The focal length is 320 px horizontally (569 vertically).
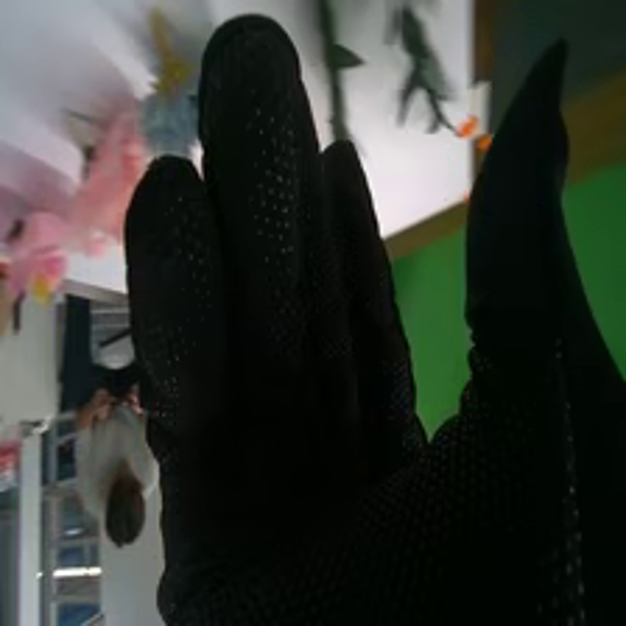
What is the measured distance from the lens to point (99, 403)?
5.586 feet

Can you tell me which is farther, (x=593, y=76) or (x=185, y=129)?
(x=593, y=76)

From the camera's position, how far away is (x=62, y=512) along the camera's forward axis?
3722mm

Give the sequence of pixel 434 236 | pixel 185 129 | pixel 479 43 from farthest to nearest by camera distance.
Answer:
pixel 434 236, pixel 479 43, pixel 185 129

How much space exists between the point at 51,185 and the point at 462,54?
0.738ft

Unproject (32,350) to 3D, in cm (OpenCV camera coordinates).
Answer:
(-155.1, 12.2, 170.9)

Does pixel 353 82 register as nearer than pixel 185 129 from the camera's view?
No

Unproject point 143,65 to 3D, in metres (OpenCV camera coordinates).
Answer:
(-0.073, -0.058, 0.133)

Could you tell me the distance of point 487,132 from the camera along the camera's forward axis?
21.4 centimetres

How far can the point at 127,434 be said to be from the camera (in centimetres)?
174.5

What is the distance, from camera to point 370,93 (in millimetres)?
168

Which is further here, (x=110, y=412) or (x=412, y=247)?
(x=110, y=412)

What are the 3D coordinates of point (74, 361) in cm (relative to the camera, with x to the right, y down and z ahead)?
(-141.4, 16.7, 182.8)

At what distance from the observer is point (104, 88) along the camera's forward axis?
13.7 cm

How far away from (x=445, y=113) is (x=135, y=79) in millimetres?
167

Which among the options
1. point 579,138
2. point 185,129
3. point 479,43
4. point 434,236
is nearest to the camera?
point 185,129

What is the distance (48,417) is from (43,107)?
222.5 cm

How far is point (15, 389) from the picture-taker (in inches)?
65.22

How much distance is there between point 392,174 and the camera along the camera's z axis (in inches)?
9.08

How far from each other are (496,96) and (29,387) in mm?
2284

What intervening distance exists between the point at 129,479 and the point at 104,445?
169 millimetres

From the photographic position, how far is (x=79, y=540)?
3.677 meters

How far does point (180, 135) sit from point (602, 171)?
369 millimetres
